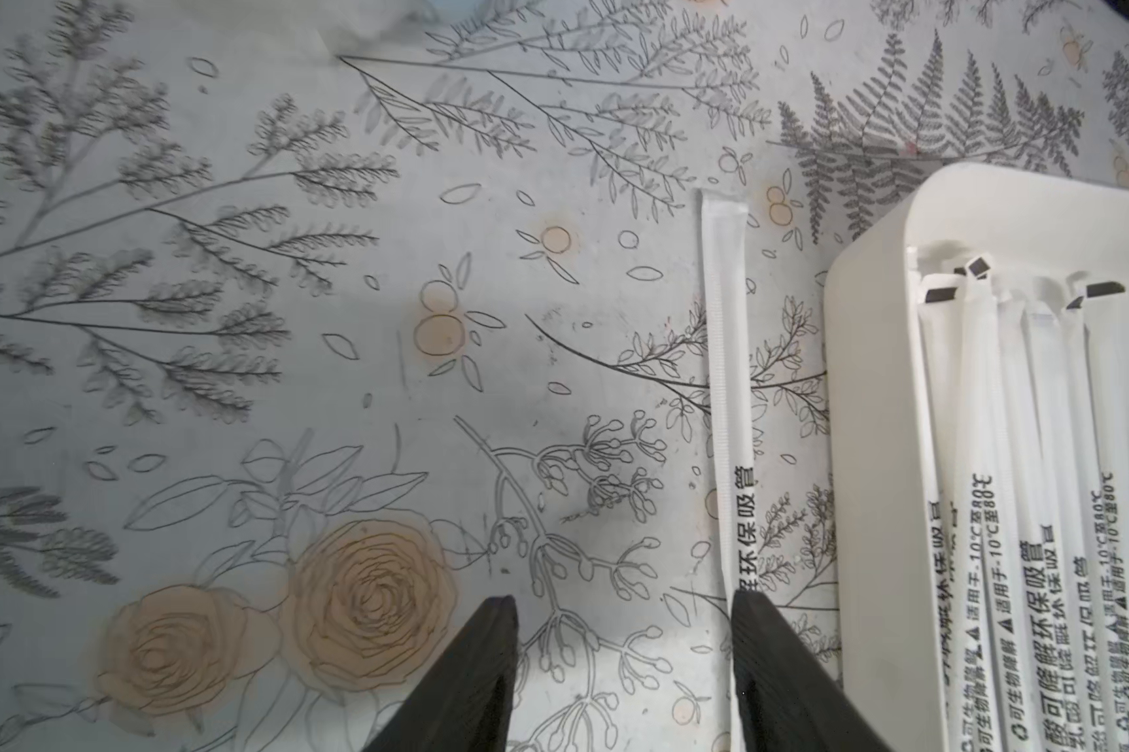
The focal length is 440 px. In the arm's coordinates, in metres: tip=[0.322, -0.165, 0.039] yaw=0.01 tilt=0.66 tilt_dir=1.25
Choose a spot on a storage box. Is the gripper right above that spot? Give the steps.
Storage box: pixel (1052, 224)
Where the gripper would land: (592, 571)
Error right in the image ≈ 0.149 m
Error up in the image ≈ 0.099 m
Image right, in the arm's axes = (cos(yaw), sin(yaw)) = (cos(0.01), sin(0.01)) = (1.000, 0.010)
Image up, in the arm's axes = (-sin(yaw), cos(yaw)) = (-0.010, 1.000)
Move = error right * image right + error up * image up = 0.149 * (1.000, 0.010) + 0.099 * (-0.010, 1.000) = (0.148, 0.100) m
Target = tip + move = (0.322, -0.165) + (0.148, 0.100) = (0.470, -0.065) m
Distance to move = sqrt(0.148^2 + 0.100^2) = 0.179 m
Lined up (within 0.02 m)? 0.179 >= 0.02, so no
